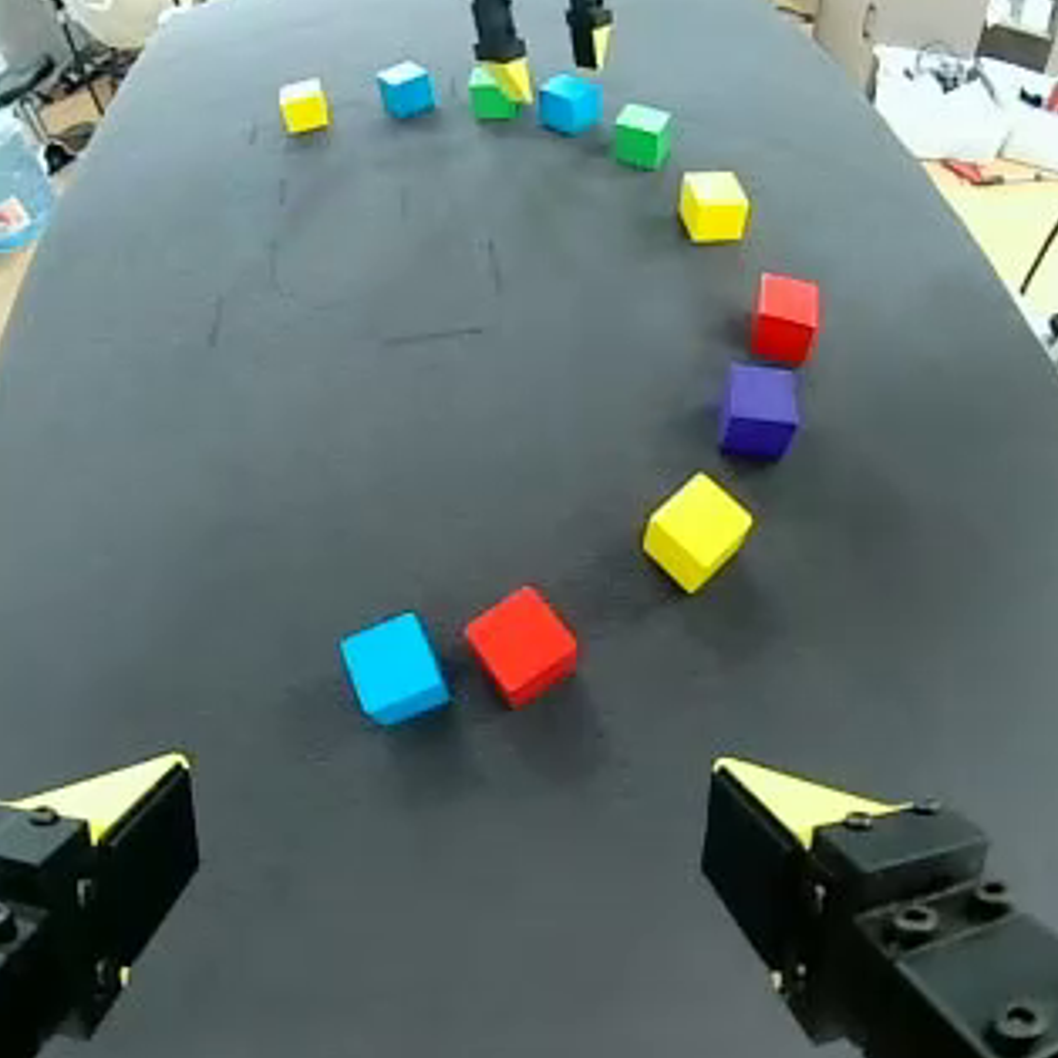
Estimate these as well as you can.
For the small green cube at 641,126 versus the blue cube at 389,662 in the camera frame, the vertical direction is up.
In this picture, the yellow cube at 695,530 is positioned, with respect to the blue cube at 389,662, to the right.
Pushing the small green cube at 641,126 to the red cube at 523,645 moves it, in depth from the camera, closer
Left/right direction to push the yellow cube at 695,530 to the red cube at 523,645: left.
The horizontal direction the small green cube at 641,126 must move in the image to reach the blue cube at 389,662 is left.
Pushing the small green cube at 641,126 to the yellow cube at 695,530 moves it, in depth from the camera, closer
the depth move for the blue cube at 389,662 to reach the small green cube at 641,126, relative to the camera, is farther
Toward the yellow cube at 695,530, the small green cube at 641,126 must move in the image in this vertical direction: down.
